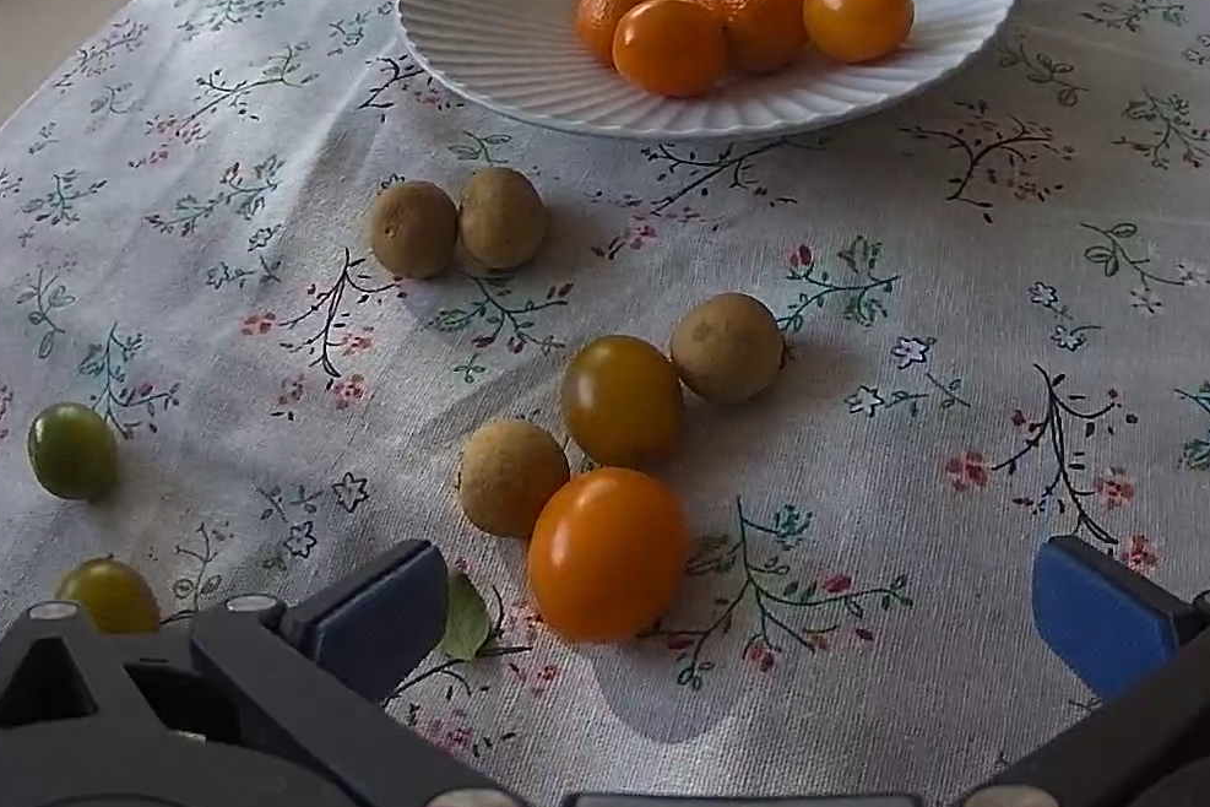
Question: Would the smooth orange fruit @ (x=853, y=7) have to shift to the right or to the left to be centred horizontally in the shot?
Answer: left

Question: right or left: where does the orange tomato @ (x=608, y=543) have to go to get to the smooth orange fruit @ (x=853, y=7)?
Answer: right

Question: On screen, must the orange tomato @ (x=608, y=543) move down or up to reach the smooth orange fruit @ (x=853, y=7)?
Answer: up

